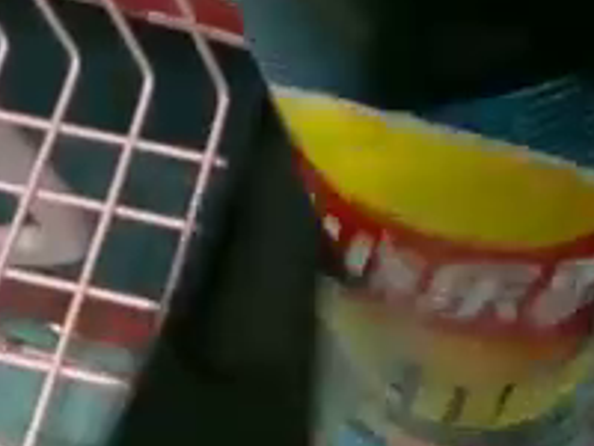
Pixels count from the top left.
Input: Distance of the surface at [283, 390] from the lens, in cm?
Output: From the lens, the surface at [283, 390] is about 7.7 cm away.
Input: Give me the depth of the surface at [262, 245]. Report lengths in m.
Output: The camera is separated from the surface at [262, 245] by 0.088 m.
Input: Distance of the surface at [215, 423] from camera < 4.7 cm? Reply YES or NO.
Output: NO
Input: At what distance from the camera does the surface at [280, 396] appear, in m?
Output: The camera is separated from the surface at [280, 396] by 0.076 m.
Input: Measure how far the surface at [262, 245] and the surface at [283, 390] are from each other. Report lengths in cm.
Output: Taking depth into account, the surface at [262, 245] and the surface at [283, 390] are 1.6 cm apart.
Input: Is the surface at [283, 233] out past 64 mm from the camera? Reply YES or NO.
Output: YES
